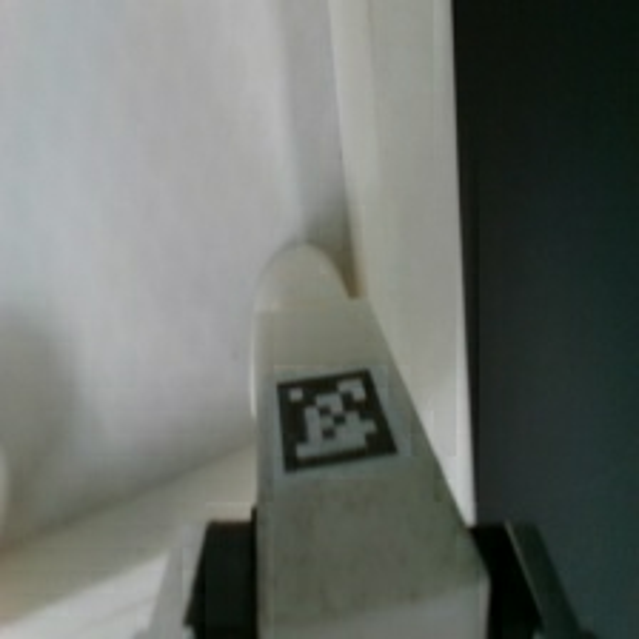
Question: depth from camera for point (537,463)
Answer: 177 mm.

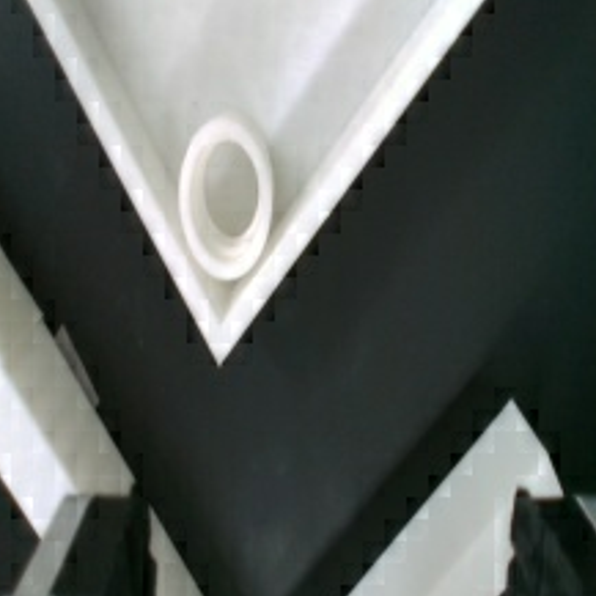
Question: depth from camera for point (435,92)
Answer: 178 mm.

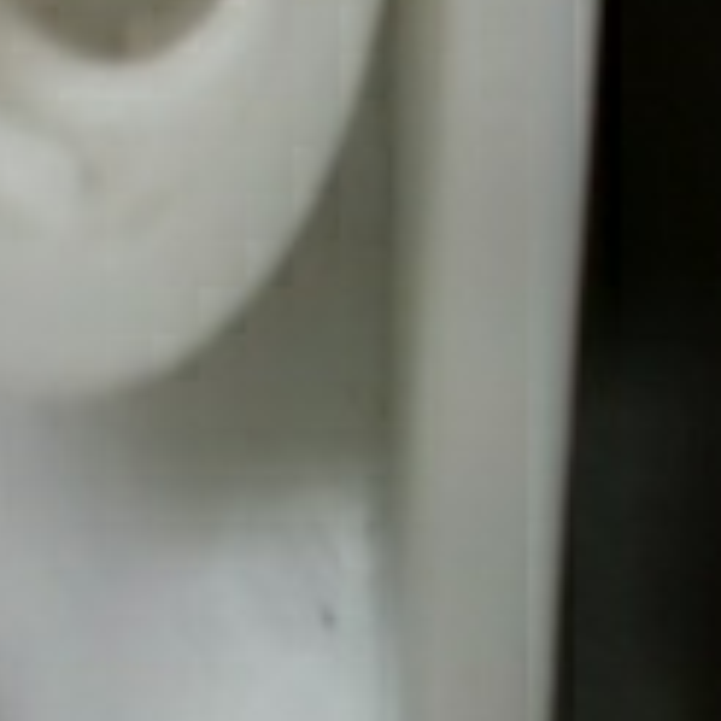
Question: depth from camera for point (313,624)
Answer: 95 mm.

